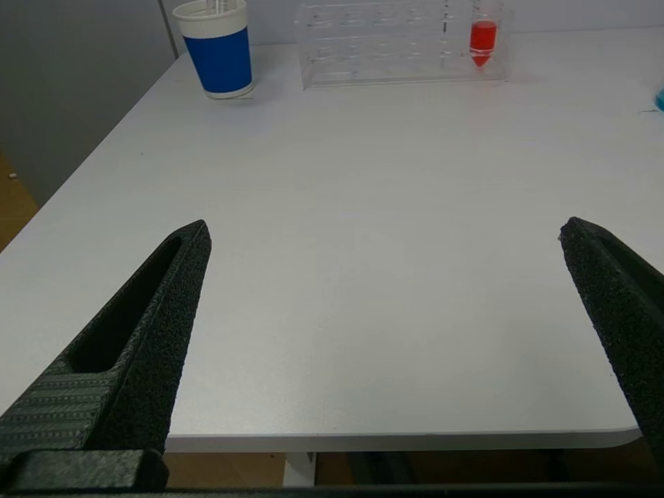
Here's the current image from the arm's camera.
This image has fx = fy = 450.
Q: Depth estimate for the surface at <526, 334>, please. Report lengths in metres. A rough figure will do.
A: ~0.26 metres.
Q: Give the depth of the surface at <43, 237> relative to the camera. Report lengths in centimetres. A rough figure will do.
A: ~37 centimetres.
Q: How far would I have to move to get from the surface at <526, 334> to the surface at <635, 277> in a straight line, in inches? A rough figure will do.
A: ~7 inches.
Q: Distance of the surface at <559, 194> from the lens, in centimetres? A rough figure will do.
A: ~35 centimetres.
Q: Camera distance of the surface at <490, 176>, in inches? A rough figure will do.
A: ~15 inches.
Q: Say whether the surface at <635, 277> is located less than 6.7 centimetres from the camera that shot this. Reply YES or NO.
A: NO.
